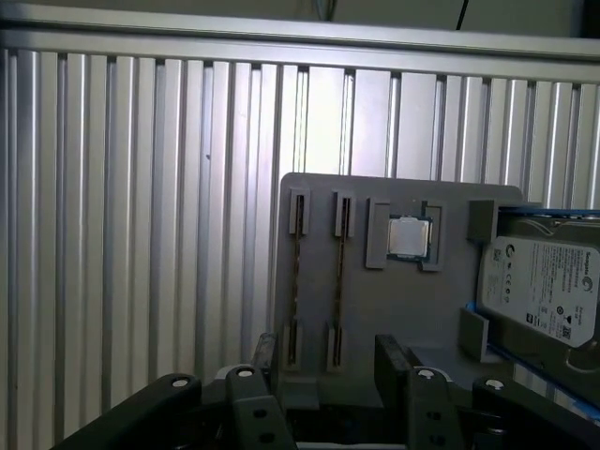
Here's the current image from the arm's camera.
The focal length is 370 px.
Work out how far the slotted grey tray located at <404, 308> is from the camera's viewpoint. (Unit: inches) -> 12.4 in
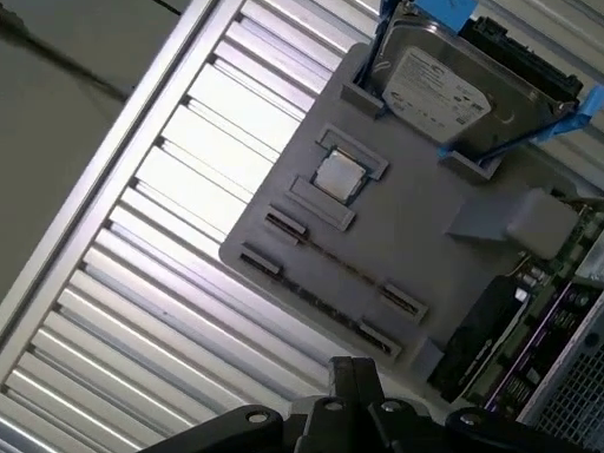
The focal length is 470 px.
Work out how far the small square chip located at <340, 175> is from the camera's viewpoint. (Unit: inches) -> 14.2 in
